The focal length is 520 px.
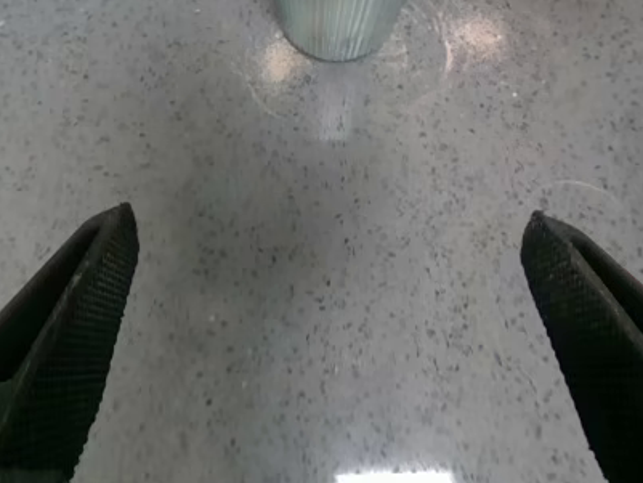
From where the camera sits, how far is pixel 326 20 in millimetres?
261

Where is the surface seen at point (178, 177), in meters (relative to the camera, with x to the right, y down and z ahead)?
(-0.082, -0.037, 0.291)

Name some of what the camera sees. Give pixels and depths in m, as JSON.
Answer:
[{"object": "cup", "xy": [337, 5], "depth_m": 0.246}]

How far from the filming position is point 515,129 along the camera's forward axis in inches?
12.00

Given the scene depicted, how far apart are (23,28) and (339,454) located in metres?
0.31

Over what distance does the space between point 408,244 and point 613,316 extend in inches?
7.80

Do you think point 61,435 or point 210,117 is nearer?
point 61,435

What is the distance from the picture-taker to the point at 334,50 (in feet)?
0.95

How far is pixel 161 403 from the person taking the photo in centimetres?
26.9

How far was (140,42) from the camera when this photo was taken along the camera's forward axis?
30.5 cm

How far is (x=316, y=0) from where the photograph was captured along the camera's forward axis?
0.803 feet

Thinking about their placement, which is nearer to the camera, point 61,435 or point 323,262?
point 61,435

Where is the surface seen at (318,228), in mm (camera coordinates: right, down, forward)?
(-2, -7, 289)

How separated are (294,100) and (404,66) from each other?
68 millimetres

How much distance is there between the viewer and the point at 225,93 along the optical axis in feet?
0.99

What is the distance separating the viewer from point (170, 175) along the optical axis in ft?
0.95

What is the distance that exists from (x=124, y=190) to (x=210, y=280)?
0.07 meters
